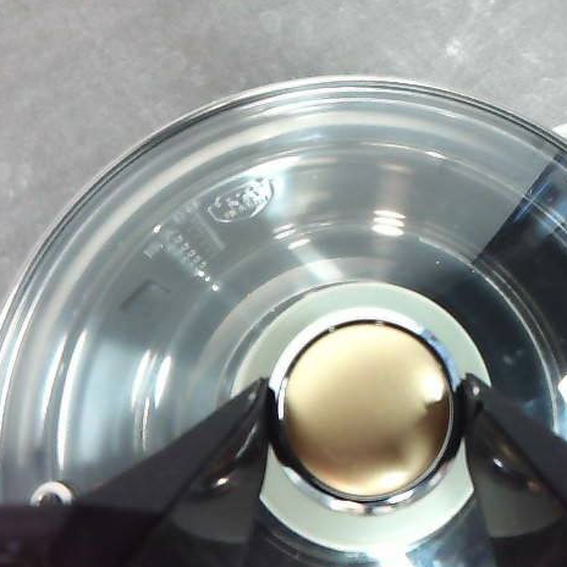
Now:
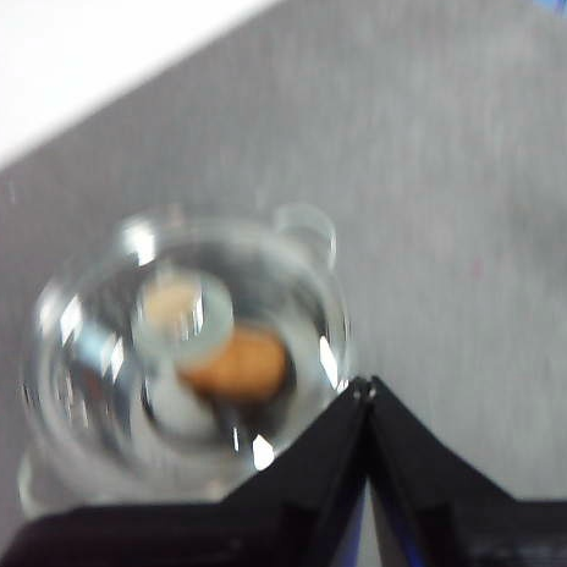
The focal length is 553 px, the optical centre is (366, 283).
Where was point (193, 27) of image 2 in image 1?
out of view
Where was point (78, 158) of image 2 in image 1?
out of view
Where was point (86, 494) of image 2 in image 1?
hidden
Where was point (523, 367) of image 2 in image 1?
out of view
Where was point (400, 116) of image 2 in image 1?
out of view
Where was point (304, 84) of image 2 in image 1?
out of view
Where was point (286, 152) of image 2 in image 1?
out of view
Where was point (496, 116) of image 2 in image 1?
out of view
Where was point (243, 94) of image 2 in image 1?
out of view
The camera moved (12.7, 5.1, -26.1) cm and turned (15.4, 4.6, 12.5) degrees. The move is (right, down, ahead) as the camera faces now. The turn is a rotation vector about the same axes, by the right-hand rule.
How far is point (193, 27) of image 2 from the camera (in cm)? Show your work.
Match in image 1: out of view, so can't triangulate
Estimated depth ≈ 77.7 cm
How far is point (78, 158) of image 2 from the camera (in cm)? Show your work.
Match in image 1: out of view, so can't triangulate
Estimated depth ≈ 68.5 cm
